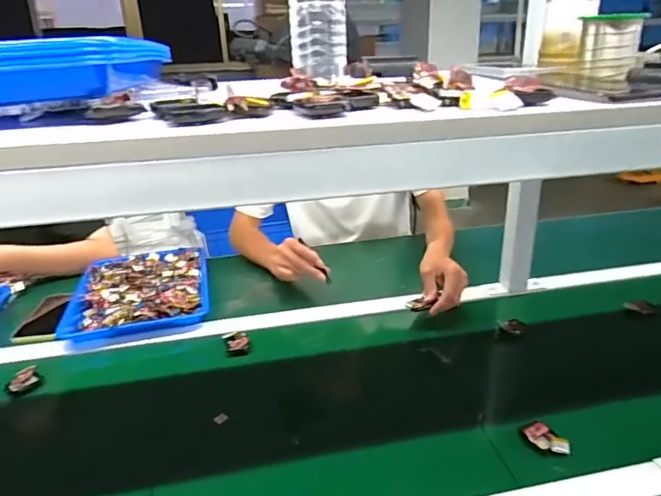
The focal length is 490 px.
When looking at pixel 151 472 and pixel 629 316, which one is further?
pixel 151 472

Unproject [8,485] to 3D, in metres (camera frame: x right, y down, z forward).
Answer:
(-0.727, 0.537, 1.142)

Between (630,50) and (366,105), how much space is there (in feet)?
0.980

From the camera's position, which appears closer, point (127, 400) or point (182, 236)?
point (127, 400)

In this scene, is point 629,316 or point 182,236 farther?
point 182,236

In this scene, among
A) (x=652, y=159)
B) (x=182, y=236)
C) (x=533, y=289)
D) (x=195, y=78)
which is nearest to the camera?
(x=195, y=78)

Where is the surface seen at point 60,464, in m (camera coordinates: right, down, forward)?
(-0.633, 0.509, 1.182)

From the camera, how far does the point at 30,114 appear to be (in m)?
0.401

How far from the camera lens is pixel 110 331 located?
820 mm

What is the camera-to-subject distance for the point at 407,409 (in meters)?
1.063

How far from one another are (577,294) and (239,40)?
755mm

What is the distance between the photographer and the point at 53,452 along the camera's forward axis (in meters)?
1.181

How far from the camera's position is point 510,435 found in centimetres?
61.1

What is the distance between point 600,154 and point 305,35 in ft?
2.000

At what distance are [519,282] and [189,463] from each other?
892mm

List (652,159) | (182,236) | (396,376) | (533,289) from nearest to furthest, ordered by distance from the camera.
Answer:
1. (652,159)
2. (533,289)
3. (396,376)
4. (182,236)

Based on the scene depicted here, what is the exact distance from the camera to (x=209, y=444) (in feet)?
3.996

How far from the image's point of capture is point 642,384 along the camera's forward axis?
2.657 ft

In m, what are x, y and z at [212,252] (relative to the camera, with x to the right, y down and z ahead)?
(-0.487, 0.019, 2.038)

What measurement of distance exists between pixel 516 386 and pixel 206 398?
2.355 ft

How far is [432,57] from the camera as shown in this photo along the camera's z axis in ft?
8.192

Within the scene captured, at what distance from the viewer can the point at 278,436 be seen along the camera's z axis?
1182 millimetres

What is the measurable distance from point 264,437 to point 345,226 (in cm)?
54.1
